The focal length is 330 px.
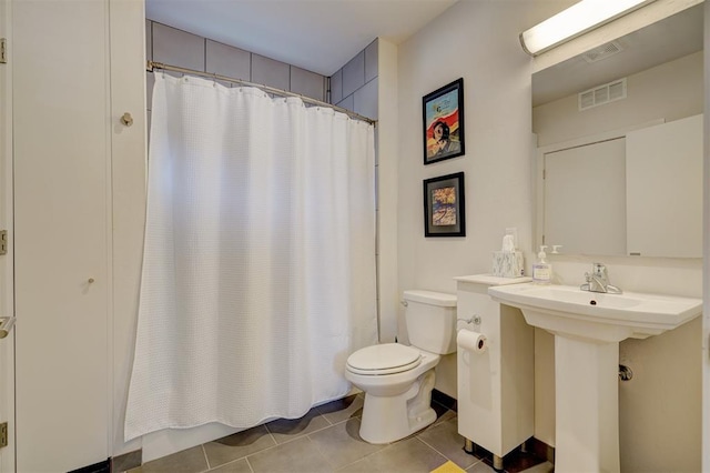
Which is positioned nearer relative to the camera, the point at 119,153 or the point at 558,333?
the point at 558,333

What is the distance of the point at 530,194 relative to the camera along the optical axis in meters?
1.62

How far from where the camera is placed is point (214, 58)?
237 cm

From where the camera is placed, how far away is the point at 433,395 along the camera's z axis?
7.20 feet

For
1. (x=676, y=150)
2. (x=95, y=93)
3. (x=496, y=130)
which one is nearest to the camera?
(x=676, y=150)

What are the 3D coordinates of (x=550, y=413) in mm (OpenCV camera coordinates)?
(946, 855, 1592)

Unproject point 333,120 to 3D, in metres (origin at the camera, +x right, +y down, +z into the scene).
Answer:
(-0.14, -0.74, 2.12)

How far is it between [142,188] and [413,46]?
1.94 m

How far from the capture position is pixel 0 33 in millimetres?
1276

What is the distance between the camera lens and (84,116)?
143 cm

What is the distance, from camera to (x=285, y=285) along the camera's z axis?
73.8 inches

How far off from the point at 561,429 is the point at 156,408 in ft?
5.81

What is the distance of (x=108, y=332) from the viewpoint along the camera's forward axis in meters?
1.47

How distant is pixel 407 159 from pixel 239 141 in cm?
116

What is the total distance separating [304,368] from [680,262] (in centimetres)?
176

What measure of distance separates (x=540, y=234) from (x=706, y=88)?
0.97 m

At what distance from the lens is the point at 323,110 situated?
206 cm

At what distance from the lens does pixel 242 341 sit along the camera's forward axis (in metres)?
1.73

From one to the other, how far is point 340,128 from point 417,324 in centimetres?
134

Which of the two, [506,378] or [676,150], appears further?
[506,378]

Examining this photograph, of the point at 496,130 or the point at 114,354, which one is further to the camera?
the point at 496,130

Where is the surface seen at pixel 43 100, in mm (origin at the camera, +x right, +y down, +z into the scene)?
(-1285, -561, 1361)

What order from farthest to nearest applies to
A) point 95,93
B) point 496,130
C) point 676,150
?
point 496,130 → point 95,93 → point 676,150
